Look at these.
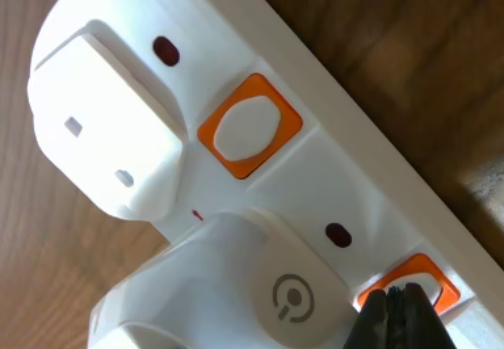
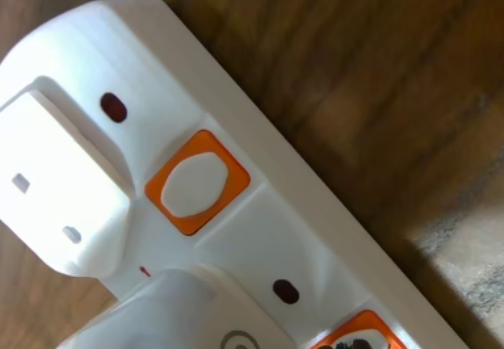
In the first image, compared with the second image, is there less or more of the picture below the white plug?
More

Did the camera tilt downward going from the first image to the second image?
No

